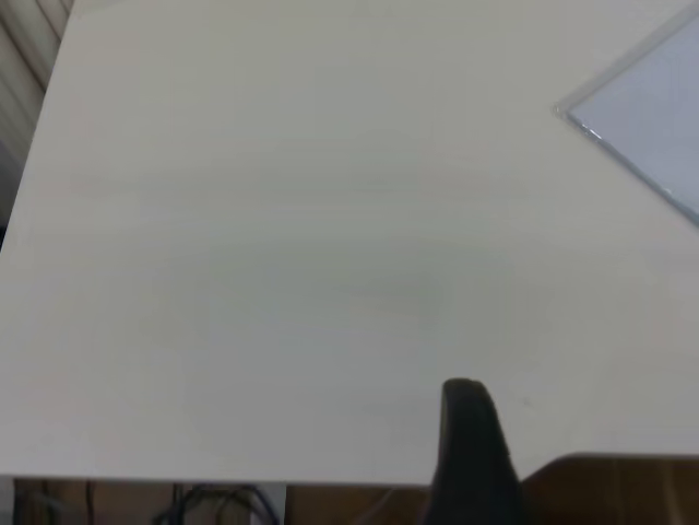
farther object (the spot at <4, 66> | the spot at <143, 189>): The spot at <4, 66>.
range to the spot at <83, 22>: 65.4cm.
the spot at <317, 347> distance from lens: 50.9cm.
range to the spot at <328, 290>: 52.8cm.
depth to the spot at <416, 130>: 58.6cm.
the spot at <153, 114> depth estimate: 60.3cm.
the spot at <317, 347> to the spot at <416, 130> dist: 21.3cm.
